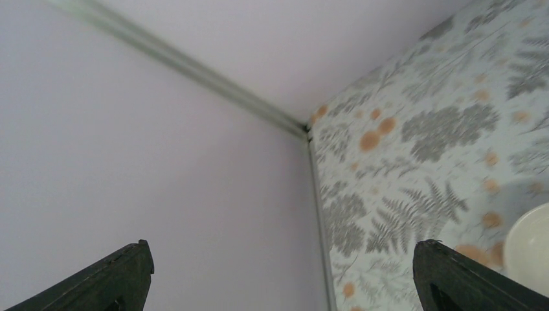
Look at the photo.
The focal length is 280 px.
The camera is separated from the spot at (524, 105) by 0.347 meters.
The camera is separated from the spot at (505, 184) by 0.333 meters.
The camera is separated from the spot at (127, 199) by 0.347 meters.
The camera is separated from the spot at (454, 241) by 0.352 meters.
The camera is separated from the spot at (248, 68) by 0.540 meters.
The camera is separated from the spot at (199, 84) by 0.521 meters.
